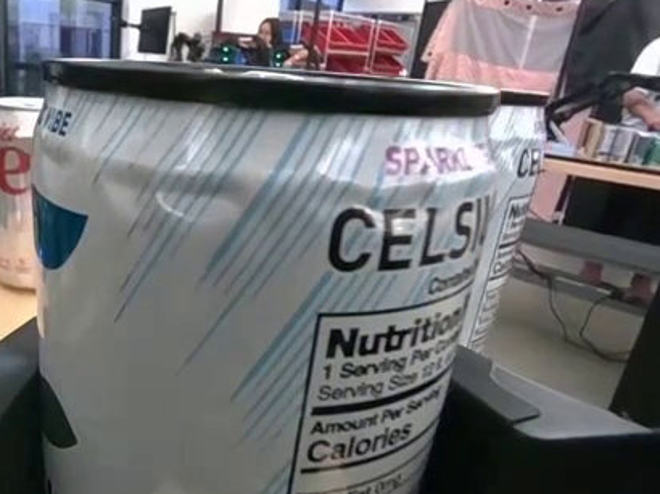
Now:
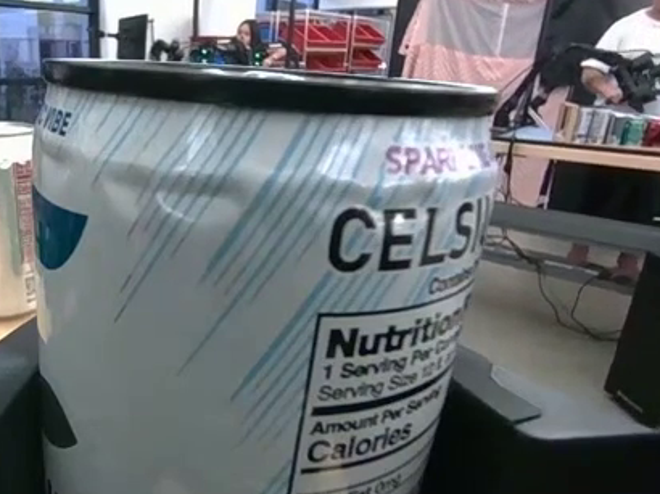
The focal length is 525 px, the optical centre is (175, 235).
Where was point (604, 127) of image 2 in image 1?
[627, 146]
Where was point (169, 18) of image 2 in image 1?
[193, 12]
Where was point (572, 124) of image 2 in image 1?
[594, 141]
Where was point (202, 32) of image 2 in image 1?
[224, 28]
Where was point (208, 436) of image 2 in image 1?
moved
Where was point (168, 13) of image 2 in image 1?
[191, 7]
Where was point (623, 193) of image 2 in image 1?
[642, 214]
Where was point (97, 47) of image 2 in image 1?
[118, 37]
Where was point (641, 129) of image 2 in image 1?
out of view
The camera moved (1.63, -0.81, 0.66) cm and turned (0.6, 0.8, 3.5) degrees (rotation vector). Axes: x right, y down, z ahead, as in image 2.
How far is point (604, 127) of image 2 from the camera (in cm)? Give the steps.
In image 1: (627, 146)
Lens distortion: too large to triangulate
Depth by eye ~ 205.9 cm
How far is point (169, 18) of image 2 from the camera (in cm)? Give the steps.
In image 1: (193, 12)
Lens distortion: small
Corrected for the turn = (193, 12) rotated by (-0.6, -0.8, -3.5) degrees = (172, 18)
Parallax in x = 172 - 169 = 3 px, too small to triangulate
Depth by eye ~ 407.8 cm
